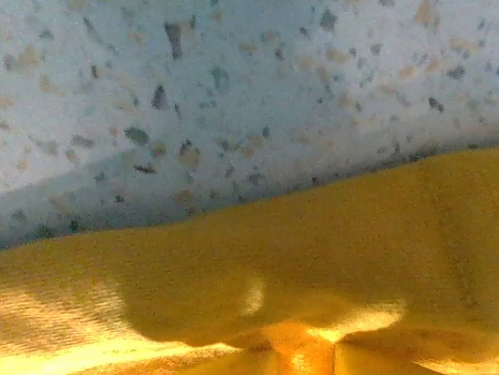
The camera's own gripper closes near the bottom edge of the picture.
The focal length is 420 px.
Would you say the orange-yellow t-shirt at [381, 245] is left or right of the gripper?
right
